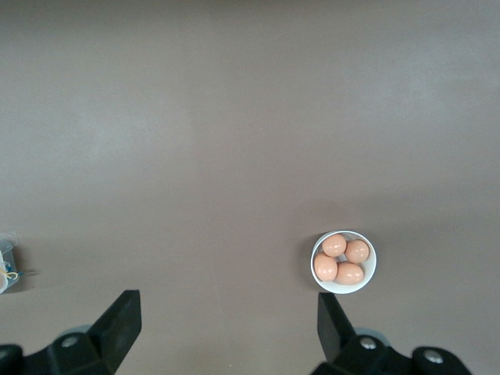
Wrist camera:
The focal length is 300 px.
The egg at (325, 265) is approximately 40 millimeters in width.
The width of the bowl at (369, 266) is 119 millimeters.
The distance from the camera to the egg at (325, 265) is 544 millimeters.
